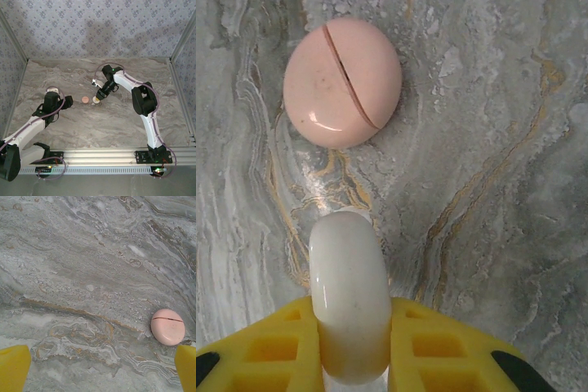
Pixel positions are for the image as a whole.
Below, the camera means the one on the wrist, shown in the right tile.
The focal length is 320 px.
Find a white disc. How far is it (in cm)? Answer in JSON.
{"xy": [349, 270], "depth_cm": 7.7}
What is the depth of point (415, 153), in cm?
12.6
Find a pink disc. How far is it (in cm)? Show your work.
Location: (343, 82)
Edges: (296, 129), (387, 38)
Span in pixels = sqrt((387 - 296)^2 + (129 - 38)^2) = 129 px
Actual span ≈ 4.9 cm
Depth = focal length * actual span / span in pixels = 320 * 4.9 / 129 = 12.2 cm
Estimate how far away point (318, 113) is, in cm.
12.3
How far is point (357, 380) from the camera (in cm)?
7.7
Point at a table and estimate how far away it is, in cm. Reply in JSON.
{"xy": [514, 212], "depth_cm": 10.9}
